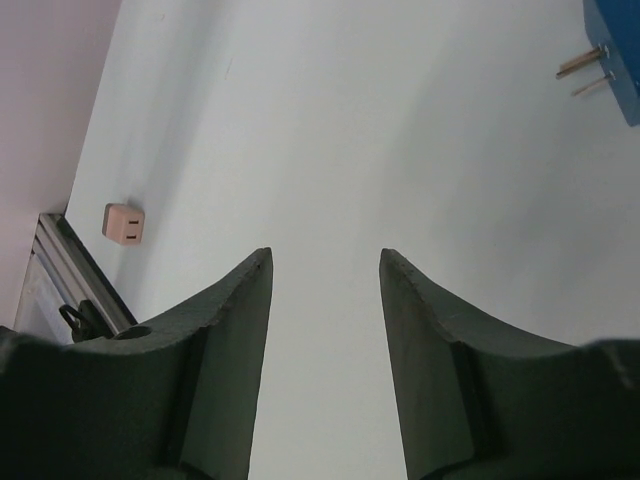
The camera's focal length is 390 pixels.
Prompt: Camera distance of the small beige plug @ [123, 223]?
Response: Approx. 453 mm.

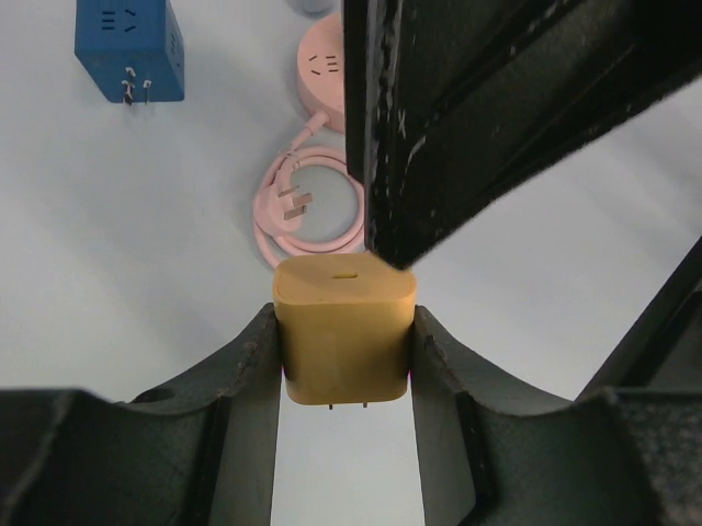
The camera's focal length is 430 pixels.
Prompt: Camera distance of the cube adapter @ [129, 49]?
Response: Approx. 292 mm.

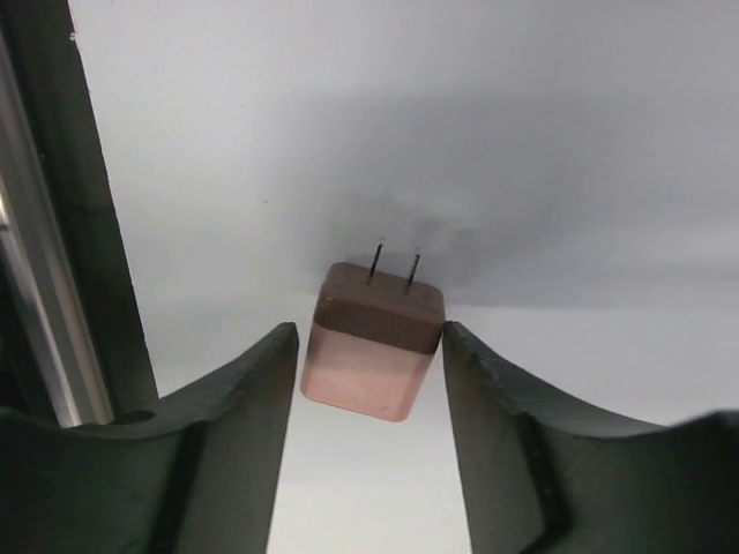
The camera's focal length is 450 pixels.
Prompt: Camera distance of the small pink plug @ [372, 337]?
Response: Approx. 142 mm.

